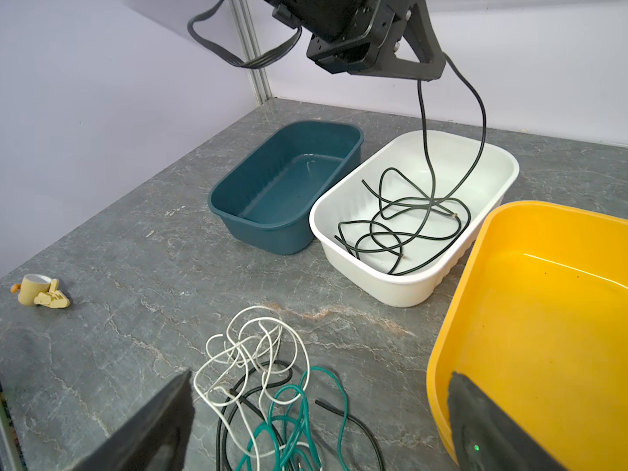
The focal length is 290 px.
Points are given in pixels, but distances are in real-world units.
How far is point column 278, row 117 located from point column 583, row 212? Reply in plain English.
Straight-line distance, point column 278, row 117 to point column 583, row 212: 615 millimetres.
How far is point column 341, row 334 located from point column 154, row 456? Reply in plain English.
Straight-line distance, point column 341, row 334 to point column 154, row 456: 249 millimetres.
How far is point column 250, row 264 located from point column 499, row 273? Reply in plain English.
Straight-line distance, point column 250, row 264 to point column 499, row 273: 301 millimetres.
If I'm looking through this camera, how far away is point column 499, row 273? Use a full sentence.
Point column 499, row 273 is at a depth of 316 millimetres.
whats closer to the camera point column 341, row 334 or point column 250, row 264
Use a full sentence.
Point column 341, row 334 and point column 250, row 264 differ in depth, and the closer of them is point column 341, row 334.
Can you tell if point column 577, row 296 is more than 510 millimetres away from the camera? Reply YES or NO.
NO.
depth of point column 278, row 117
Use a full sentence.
The range from the camera to point column 278, row 117 is 716 millimetres.
